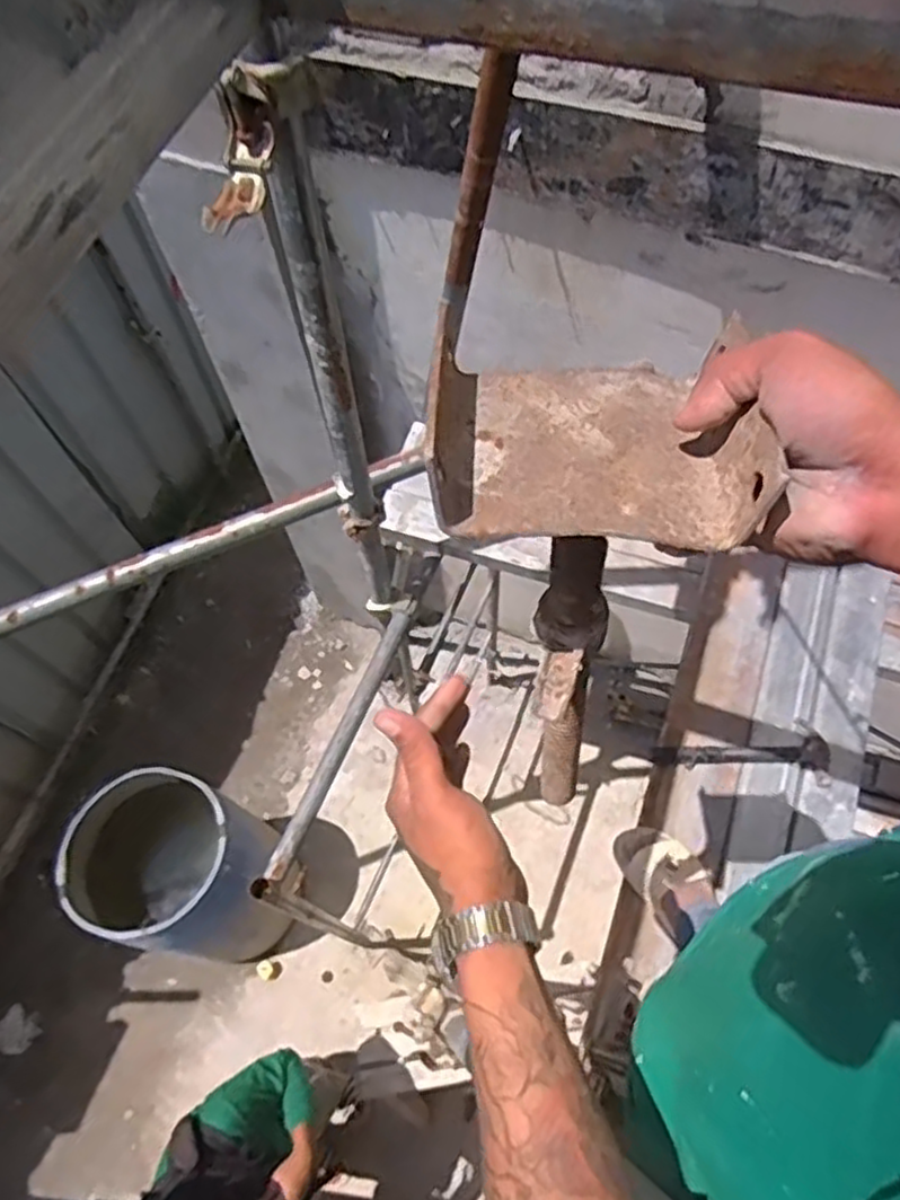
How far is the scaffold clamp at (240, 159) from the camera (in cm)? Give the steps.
Endpoints: (242, 63), (223, 235)
Actual size ~ 16.0 cm
Apparent size = sqrt((242 - 223)**2 + (235 - 63)**2) = 173 px
Focal length ~ 790 px
Distance = focal length * actual size / apparent size = 790 * 16.0 / 173 = 73.1 cm
